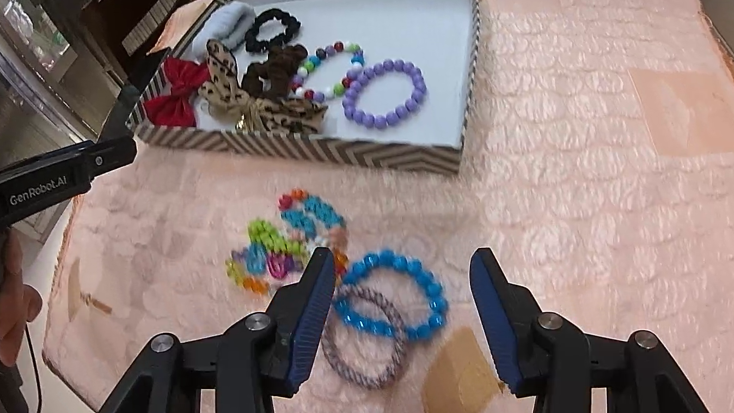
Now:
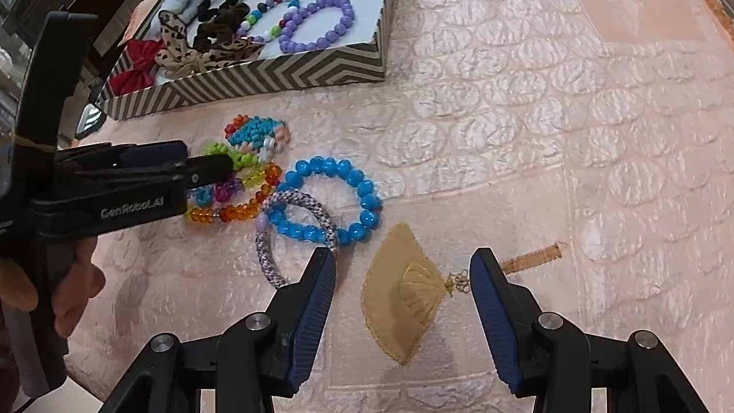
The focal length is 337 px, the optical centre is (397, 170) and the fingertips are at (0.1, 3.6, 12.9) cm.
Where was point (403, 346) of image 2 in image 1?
out of view
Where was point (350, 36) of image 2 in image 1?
[421, 114]
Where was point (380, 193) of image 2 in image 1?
[447, 296]
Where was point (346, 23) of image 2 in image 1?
[417, 99]
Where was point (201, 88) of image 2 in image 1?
[255, 144]
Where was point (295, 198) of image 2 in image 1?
[367, 296]
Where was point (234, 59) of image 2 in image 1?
[293, 117]
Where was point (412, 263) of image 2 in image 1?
[471, 364]
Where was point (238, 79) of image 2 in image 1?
[302, 147]
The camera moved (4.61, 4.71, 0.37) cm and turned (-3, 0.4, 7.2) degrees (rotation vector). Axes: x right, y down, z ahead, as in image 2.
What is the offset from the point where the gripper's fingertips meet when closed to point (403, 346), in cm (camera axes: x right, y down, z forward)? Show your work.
Same point in image 1: out of view, so can't triangulate
Depth: about 15.0 cm
Right of the camera: about 0.3 cm
Down from the camera: about 8.6 cm
Offset = (right, down, depth) - fingertips = (0.3, 8.6, 15.0) - (0.1, 3.6, 12.9) = (0.2, 5.0, 2.1) cm
Between the fingers? no
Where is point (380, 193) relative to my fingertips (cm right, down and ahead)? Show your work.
Same point in image 1: (447, 296)
Lens distortion: small
With the camera's turn undone = (447, 296) rotated by (3, -0.4, -7.2) degrees = (458, 269)
Disparity in x = 458 - 380 = 78 px
Pixels from centre = 458 - 397 = 61 px
Depth = (focal length * move right - pixels from centre * move ahead) / disparity = (337 * 4.61 - 61 * 0.37) / 78 = (1553.57 - 22.57) / 78 = 1531 / 78 = 19.6 cm
Right of the camera = (x - centre x) * depth / focal length = (380 - 397) * 19.6 / 337 = -1.0 cm
Down from the camera = (y - centre y) * depth / focal length = (193 - 170) * 19.6 / 337 = 1.3 cm
Offset = (right, down, depth) - fingertips = (-1.0, 1.3, 19.6) - (0.1, 3.6, 12.9) = (-1.1, -2.3, 6.7) cm
Between the fingers? no
